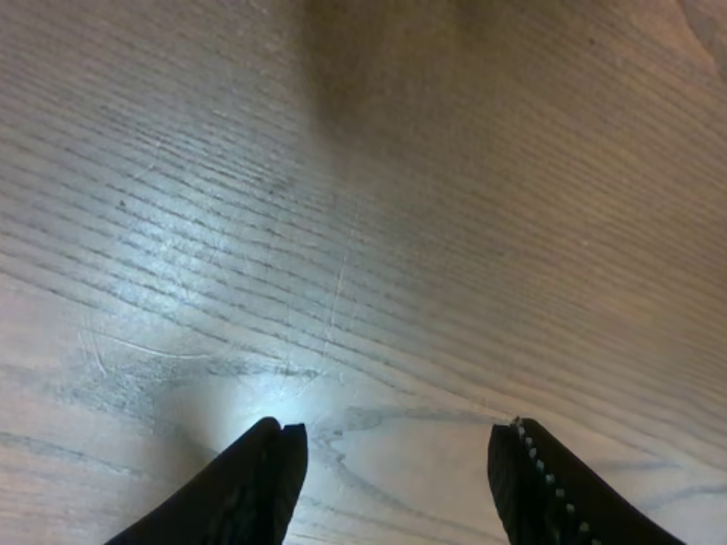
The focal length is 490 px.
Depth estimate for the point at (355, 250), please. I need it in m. 0.201 meters
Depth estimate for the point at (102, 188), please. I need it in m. 0.181 meters
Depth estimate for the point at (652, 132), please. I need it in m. 0.195 meters
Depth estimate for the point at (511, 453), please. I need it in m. 0.092 meters
